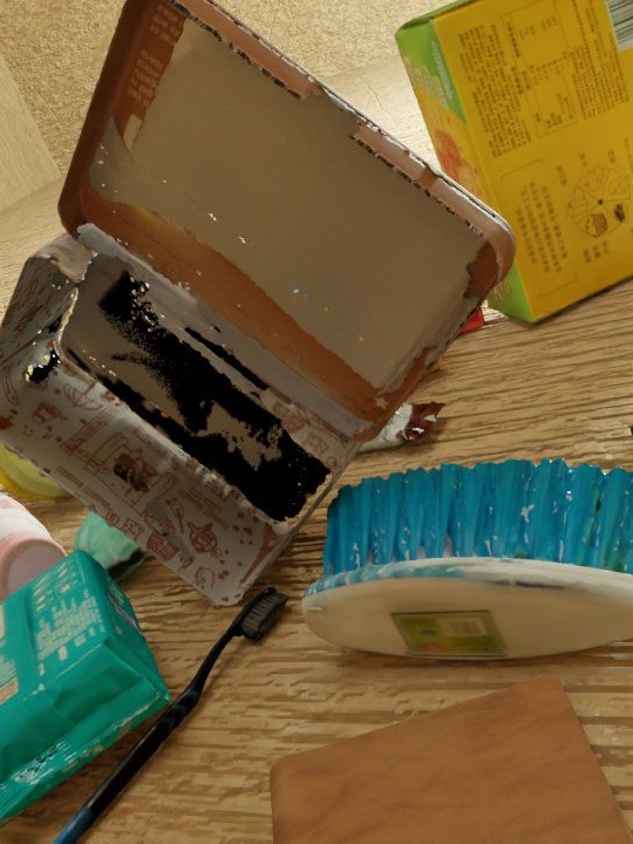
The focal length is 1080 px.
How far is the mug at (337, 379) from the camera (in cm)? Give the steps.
Opposite edges: (276, 324), (445, 348)
Physical span ≈ 11.4 cm
Span in pixels = √((445 − 276)² + (348 − 324)²) = 171 px
Depth = focal length × physical span / span in pixels = 1080 × 11.4 / 171 = 72.0 cm
